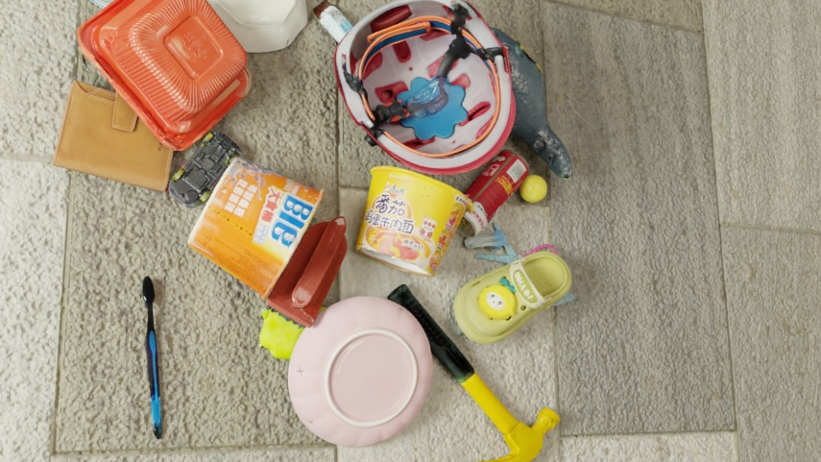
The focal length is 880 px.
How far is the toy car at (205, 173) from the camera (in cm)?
108.1
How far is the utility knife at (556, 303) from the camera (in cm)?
123.4
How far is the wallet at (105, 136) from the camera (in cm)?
104.9
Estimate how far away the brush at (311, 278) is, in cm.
108.5
